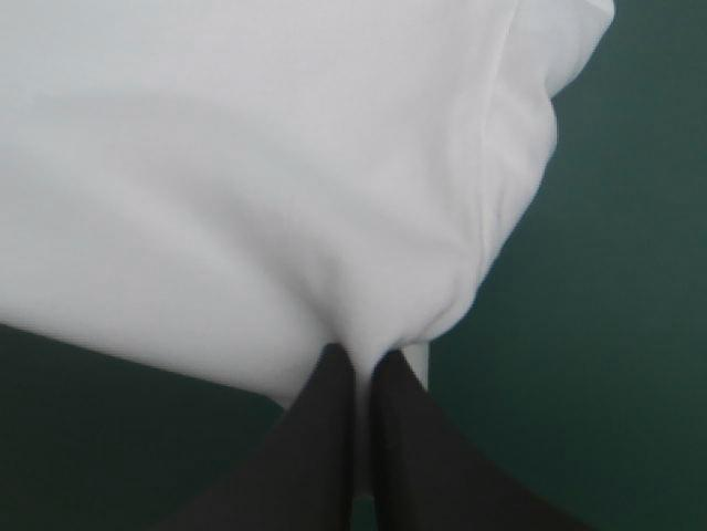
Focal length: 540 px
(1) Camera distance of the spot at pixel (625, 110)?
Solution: 0.210 meters
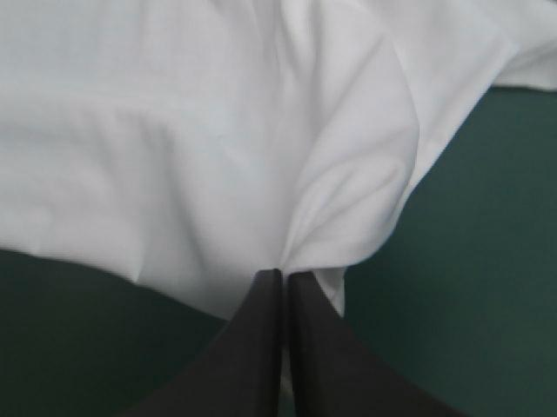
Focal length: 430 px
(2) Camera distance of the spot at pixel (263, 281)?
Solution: 0.109 meters
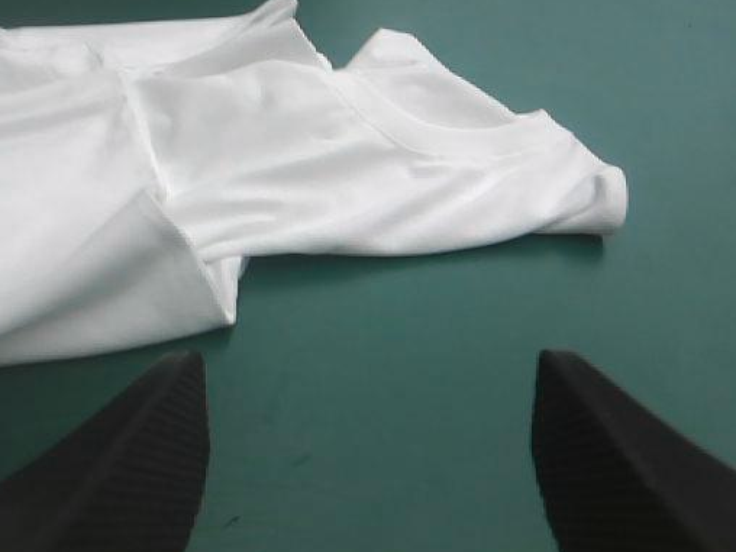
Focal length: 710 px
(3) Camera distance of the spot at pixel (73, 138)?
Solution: 0.358 meters
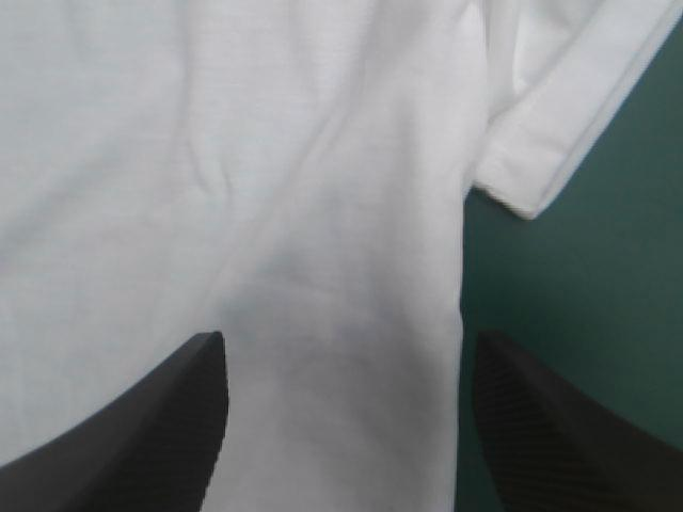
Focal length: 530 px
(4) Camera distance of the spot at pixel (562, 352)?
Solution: 0.154 meters
